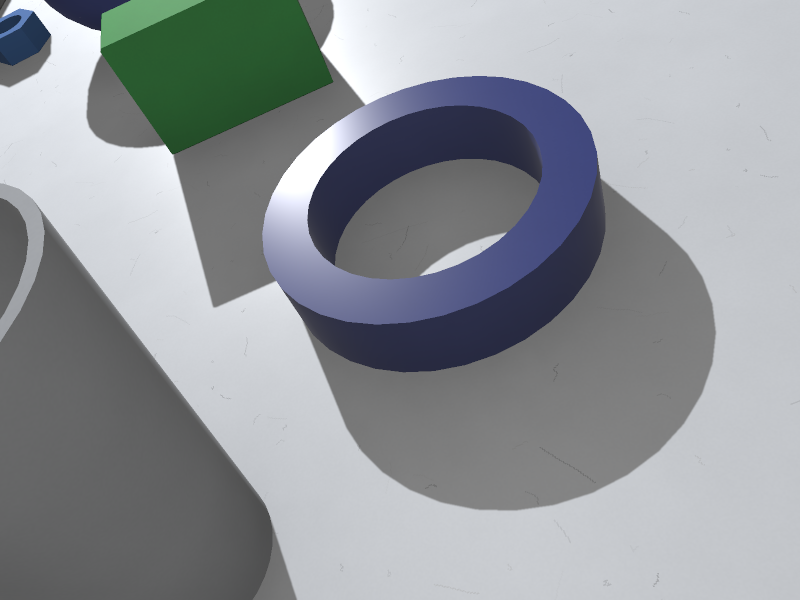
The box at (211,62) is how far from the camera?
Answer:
0.308 m
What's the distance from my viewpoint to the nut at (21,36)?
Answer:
0.447 m
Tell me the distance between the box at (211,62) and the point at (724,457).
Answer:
0.245 m
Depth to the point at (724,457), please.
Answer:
0.174 m
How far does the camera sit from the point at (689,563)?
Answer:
0.162 m
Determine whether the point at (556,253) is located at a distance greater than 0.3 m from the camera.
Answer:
Nope
